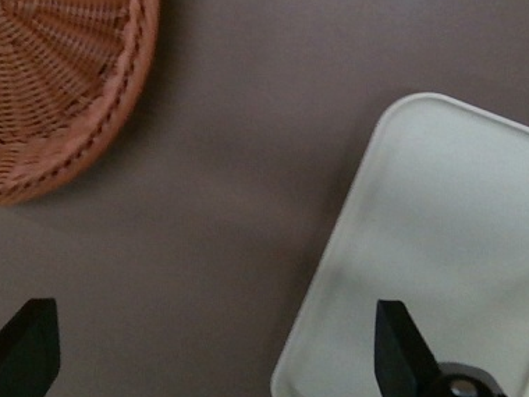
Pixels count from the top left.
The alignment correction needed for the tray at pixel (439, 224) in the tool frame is 13.4 cm to the right and 4.3 cm down.
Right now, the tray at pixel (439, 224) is 24.4 cm from the gripper tips.
